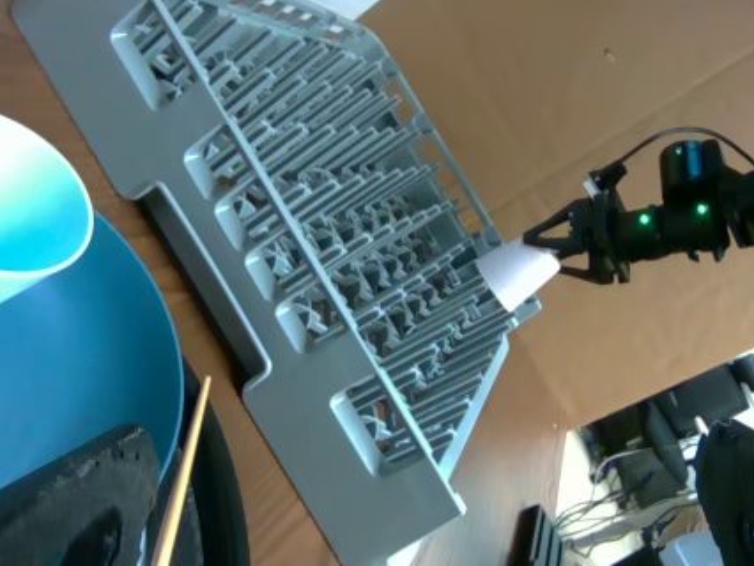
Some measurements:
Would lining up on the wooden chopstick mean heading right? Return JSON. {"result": false}
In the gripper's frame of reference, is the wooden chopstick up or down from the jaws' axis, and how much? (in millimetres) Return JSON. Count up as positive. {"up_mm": -178}
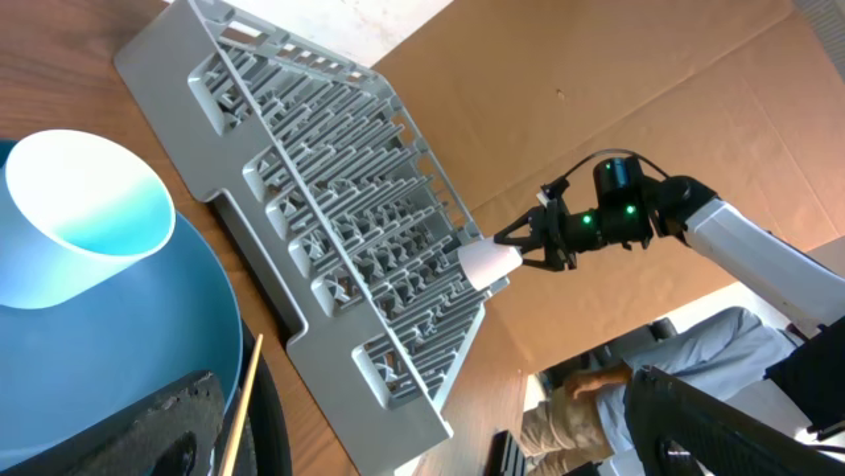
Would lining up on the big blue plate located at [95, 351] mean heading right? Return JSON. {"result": false}
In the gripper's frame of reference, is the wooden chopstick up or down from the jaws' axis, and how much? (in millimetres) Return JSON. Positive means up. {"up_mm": -178}
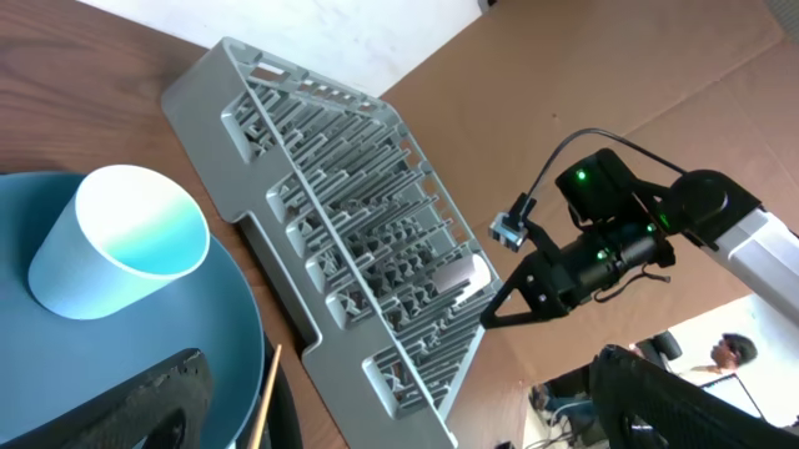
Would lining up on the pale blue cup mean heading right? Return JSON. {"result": false}
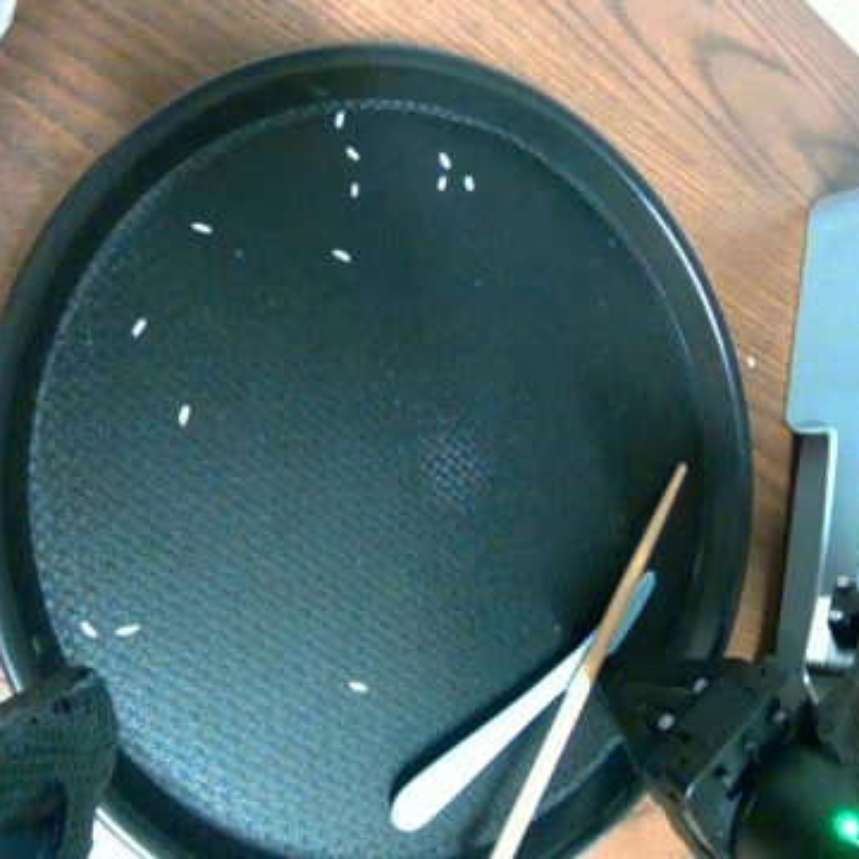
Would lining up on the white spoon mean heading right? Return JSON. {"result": false}
